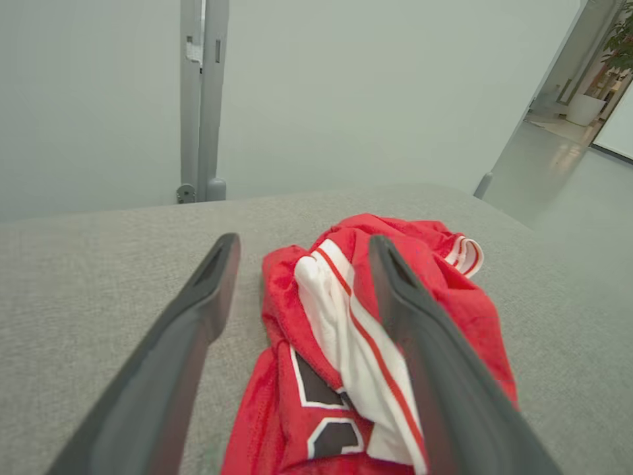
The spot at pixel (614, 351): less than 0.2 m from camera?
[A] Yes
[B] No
B
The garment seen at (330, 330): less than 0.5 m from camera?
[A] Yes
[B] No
A
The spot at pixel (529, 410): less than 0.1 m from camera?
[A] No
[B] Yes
A
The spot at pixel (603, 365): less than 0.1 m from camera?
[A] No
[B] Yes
A
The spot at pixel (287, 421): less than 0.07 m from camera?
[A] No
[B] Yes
A
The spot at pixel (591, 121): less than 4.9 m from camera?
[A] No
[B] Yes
B
